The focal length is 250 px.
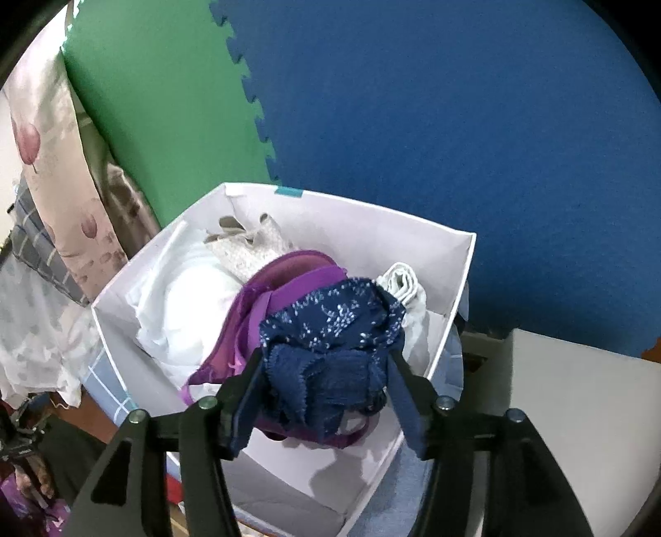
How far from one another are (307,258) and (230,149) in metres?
0.353

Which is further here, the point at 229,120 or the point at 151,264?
the point at 229,120

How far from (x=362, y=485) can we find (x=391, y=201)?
356 mm

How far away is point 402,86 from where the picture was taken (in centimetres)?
21.5

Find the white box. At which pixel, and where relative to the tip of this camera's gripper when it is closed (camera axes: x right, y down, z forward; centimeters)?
(450,264), offset (10.2, -5.4, 6.6)

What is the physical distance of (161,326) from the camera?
0.231 m

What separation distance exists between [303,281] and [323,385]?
0.079m

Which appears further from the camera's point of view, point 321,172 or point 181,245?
point 321,172

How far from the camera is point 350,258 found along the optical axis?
26.2cm

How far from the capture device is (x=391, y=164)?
0.312m

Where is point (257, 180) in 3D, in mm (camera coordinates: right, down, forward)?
(-128, -195, 436)

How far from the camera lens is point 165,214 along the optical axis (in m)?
0.641

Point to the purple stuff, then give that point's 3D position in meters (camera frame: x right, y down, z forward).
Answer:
(288, 272), at (-0.027, -0.009, 0.180)

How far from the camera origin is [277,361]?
0.338 ft

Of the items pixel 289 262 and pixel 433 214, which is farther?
pixel 433 214

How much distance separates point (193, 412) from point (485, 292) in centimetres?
47.5

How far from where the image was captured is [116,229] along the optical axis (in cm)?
57.1

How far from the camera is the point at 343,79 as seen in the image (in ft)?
0.766

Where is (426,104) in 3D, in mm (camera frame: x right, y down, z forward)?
(114, -208, 222)
